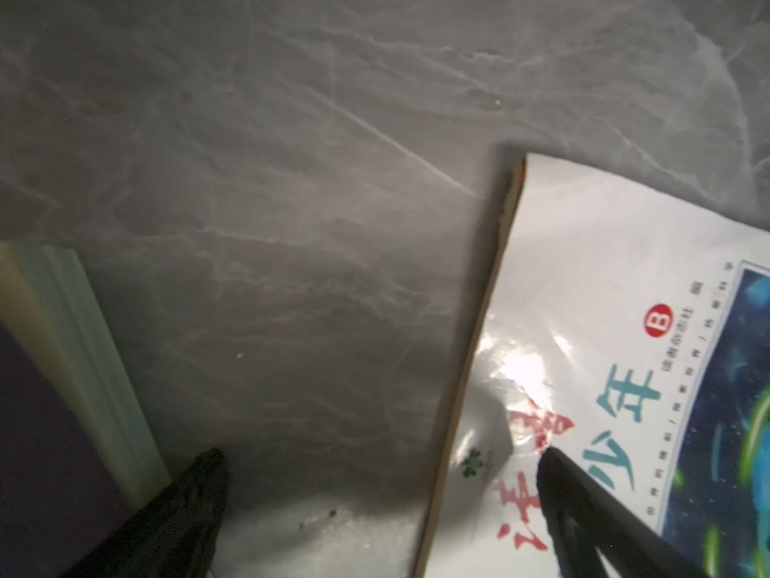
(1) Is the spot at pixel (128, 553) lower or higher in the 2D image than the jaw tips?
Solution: Lower
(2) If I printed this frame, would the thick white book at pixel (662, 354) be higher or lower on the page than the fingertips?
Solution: Higher
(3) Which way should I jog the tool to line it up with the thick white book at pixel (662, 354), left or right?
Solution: Right
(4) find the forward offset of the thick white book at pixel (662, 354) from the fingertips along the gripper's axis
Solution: 26mm
